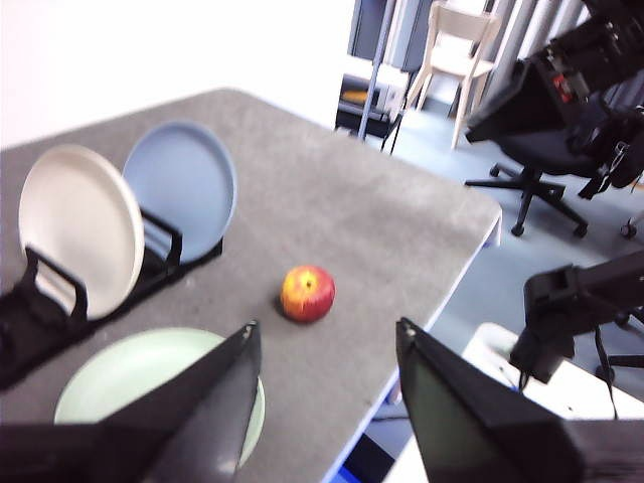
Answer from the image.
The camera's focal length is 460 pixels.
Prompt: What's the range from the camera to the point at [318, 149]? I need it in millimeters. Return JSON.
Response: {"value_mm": 1032}

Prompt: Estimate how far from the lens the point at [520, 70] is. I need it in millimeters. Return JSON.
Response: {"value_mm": 339}

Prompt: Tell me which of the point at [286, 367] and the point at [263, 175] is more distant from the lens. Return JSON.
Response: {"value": "point at [263, 175]"}

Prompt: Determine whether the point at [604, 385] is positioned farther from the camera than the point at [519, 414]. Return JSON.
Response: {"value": true}

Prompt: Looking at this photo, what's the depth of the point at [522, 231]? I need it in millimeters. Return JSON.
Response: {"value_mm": 2364}

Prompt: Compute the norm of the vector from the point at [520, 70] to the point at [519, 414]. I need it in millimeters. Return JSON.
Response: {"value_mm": 321}

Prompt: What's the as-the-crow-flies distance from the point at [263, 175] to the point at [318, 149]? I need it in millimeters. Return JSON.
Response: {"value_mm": 186}

